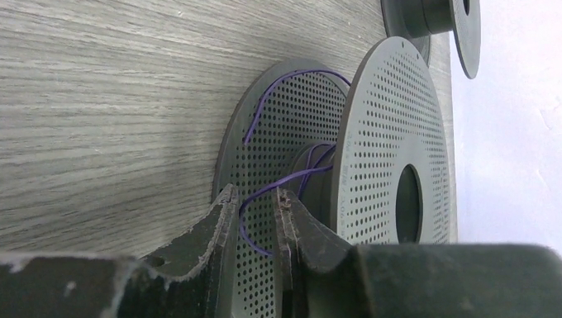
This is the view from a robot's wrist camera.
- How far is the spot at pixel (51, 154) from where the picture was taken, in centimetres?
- ~11.3cm.
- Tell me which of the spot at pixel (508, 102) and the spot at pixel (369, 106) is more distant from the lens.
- The spot at pixel (508, 102).
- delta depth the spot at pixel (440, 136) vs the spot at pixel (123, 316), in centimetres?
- ~23.5cm.
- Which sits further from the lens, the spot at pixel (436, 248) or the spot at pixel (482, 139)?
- The spot at pixel (482, 139).
